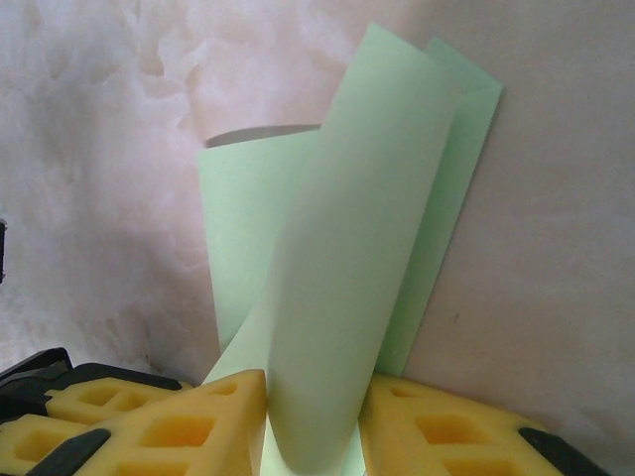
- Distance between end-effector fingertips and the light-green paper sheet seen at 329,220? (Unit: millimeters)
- 43 mm.
